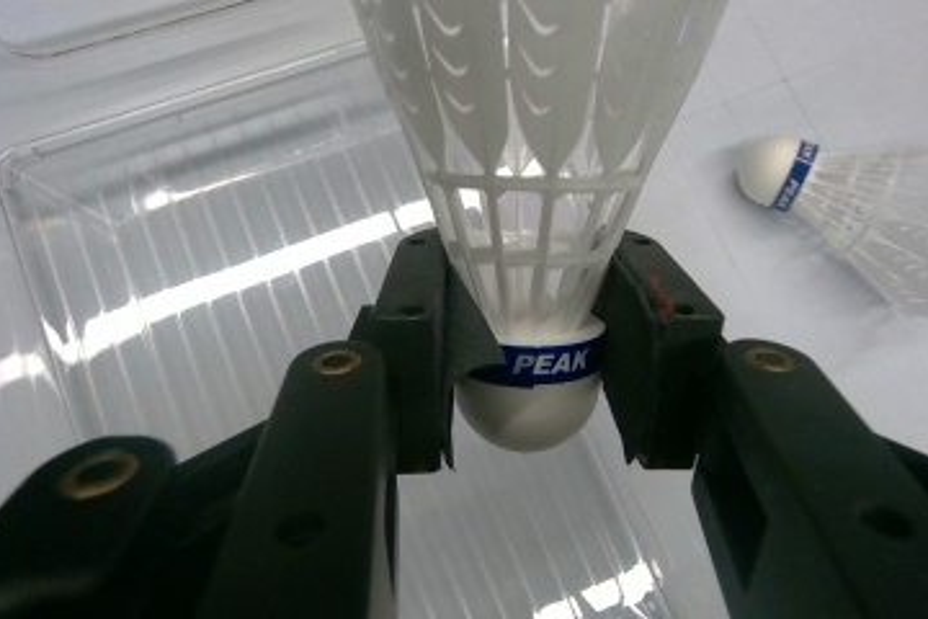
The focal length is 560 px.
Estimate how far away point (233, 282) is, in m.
0.191
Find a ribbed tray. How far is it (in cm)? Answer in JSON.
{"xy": [207, 259], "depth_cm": 19.2}
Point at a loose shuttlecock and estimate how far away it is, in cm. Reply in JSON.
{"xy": [877, 205], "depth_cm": 18.3}
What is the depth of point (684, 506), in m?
0.192
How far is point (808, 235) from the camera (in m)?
0.218
